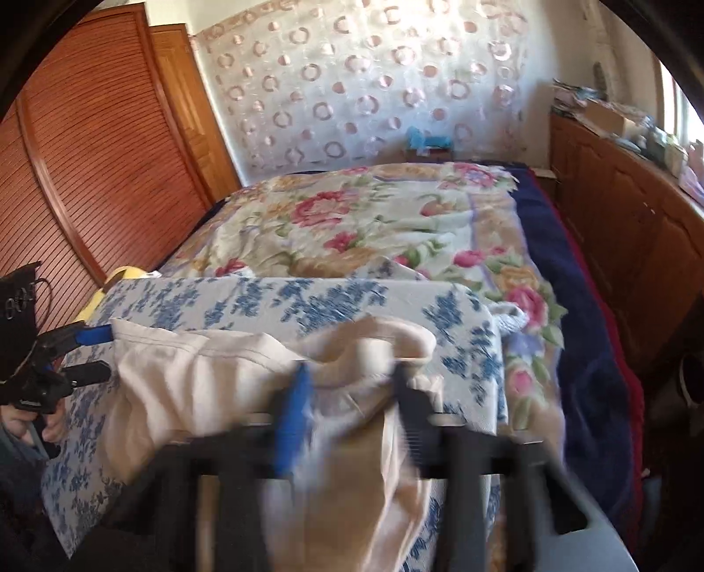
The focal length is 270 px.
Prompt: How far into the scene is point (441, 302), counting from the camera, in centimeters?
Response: Maybe 25.0 centimeters.

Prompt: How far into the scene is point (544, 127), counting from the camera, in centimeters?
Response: Maybe 121.5 centimeters.

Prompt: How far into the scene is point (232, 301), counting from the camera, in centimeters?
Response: Maybe 31.9 centimeters.

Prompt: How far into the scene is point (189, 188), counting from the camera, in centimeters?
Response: Maybe 104.4 centimeters.

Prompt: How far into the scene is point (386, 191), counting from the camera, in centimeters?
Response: Maybe 99.0 centimeters.

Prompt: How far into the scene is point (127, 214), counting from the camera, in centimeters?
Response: Maybe 74.2 centimeters.

